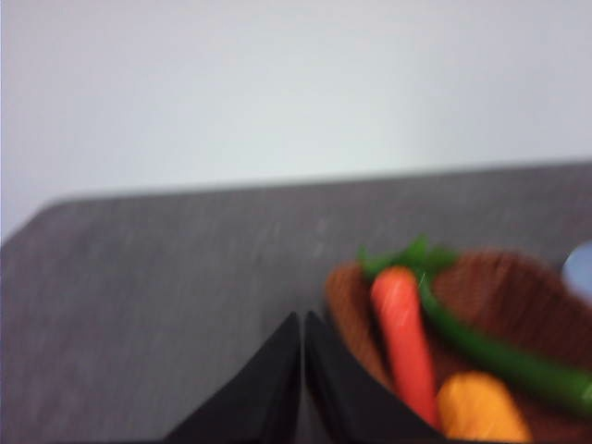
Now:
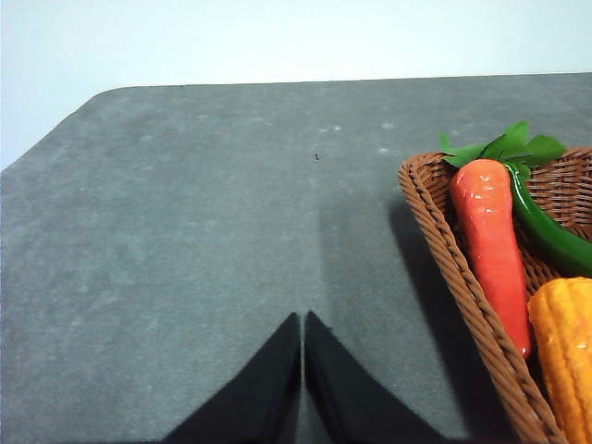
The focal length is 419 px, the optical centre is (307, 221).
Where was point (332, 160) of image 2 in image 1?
[272, 263]
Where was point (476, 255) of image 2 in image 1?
[392, 358]
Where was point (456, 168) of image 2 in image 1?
[373, 276]
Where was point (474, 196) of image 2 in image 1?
[387, 304]
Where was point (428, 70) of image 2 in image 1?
[356, 171]
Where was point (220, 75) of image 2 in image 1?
[167, 181]
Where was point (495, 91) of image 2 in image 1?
[413, 188]
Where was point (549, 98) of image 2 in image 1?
[458, 194]
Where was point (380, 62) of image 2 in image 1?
[313, 166]
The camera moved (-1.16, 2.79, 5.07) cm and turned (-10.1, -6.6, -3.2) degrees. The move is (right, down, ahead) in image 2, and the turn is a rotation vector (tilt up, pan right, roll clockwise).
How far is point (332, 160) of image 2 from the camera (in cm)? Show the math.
Match in image 1: (272, 263)
Lens distortion: small
Without the rotation = (272, 263) rotated by (10.1, 6.6, 3.2) degrees = (320, 188)
Parallax in y = 188 - 160 = 28 px
Pixels from centre = 188 - 221 = -33 px
Depth = (focal length * move down - pixels from centre * move ahead) / parallax = (419 * 2.79 - (-33) * 5.07) / 28 = (1169.01 - (-167.31)) / 28 = 1336.32 / 28 = 47.7 cm
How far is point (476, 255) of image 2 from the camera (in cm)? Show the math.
Match in image 1: (392, 358)
Lens distortion: small
Without the rotation = (392, 358) rotated by (10.1, 6.6, 3.2) degrees = (433, 288)
Parallax in x = 433 - 476 = -43 px
Pixels from centre = 433 - 307 = 126 px
Depth = (focal length * move right - pixels from centre * move ahead) / parallax = (419 * (-1.16) - 126 * 5.07) / (-43) = (-486.04 - 638.82) / (-43) = -1124.86 / (-43) = 26.2 cm
